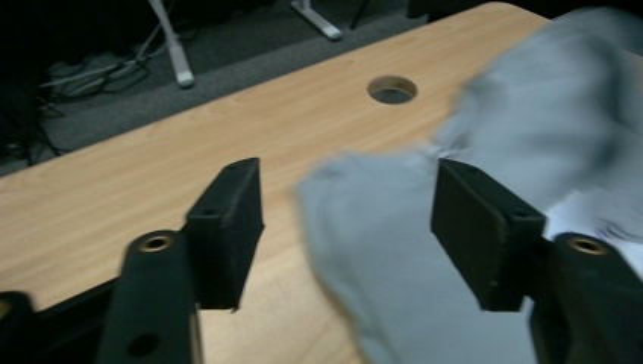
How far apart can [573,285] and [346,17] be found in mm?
2125

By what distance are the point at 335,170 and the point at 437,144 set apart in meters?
0.090

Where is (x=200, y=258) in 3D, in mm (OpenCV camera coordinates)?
(-28, 18, 77)

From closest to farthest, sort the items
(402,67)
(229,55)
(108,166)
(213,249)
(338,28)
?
(213,249)
(108,166)
(402,67)
(229,55)
(338,28)

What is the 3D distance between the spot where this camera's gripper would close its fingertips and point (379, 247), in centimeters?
12.0

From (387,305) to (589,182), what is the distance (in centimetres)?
17.8

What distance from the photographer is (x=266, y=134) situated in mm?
299

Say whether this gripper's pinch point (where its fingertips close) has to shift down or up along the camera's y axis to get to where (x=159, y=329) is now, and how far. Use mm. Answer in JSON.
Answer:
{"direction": "down", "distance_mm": 21}

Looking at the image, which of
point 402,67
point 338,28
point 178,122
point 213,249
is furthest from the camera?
point 338,28

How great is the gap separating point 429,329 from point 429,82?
245 mm

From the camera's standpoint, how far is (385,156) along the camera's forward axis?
0.273 meters

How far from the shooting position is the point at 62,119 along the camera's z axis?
1.427 metres

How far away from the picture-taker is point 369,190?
252 mm

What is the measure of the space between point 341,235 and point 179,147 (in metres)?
0.169

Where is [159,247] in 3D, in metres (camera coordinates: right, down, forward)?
(-0.035, 0.014, 0.071)

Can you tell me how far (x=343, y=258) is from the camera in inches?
8.54

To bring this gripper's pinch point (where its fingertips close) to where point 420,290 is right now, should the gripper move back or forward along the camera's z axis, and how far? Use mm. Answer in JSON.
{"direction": "forward", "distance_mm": 86}

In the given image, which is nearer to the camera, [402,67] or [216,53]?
[402,67]

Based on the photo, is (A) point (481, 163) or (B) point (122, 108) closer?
(A) point (481, 163)

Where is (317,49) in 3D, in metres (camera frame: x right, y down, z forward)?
(-0.021, -0.692, 1.711)

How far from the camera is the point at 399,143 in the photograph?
11.12 inches

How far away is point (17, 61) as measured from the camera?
1.445m

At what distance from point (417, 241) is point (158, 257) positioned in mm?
184

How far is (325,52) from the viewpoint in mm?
1685

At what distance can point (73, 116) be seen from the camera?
4.706 feet

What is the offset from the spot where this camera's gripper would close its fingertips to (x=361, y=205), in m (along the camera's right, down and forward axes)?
(0.020, 0.015, 0.132)

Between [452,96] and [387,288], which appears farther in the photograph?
[452,96]
